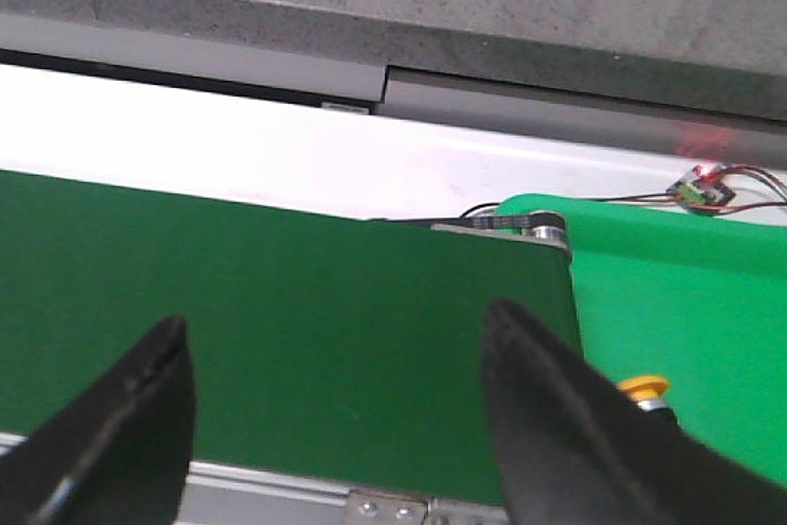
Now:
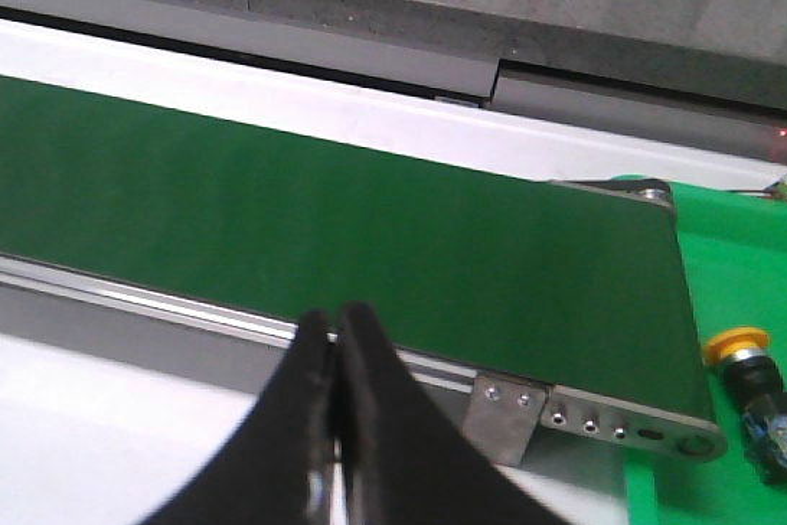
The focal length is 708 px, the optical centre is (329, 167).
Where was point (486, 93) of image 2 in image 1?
[377, 97]
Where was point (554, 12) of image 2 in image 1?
[441, 11]
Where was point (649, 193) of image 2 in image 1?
[542, 232]
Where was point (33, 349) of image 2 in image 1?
out of view
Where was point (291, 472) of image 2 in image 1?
on the gripper
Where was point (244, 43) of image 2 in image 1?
[97, 56]
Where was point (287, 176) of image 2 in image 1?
[131, 252]
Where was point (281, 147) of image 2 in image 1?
[125, 212]
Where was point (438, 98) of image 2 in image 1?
[326, 105]
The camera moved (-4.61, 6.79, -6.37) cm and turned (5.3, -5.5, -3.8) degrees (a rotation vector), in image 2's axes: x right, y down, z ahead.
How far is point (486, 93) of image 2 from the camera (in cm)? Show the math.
In image 1: (377, 97)
Lens distortion: small
With the camera's turn undone = (377, 97) rotated by (-5.3, 5.5, 3.8) degrees = (448, 168)
Shift in y = 168 − 93 = 75 px
Pixels from centre = 168 − 167 = 1 px
Depth = (focal length × move down − pixels from centre × move ahead) ÷ shift = (708 × 6.79 − 1 × (-6.37)) ÷ 75 = (4807.32 − (-6.37)) ÷ 75 = 4813.69 ÷ 75 = 64.2 cm
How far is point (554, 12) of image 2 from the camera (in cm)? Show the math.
In image 1: (441, 11)
Lens distortion: small
With the camera's turn undone = (441, 11) rotated by (-5.3, 5.5, 3.8) degrees = (518, 86)
Shift in y = 86 − 12 = 74 px
Pixels from centre = 86 − 167 = -81 px
Depth = (focal length × move down − pixels from centre × move ahead) ÷ shift = (708 × 6.79 − (-81) × (-6.37)) ÷ 74 = (4807.32 − 515.97) ÷ 74 = 4291.35 ÷ 74 = 58.0 cm
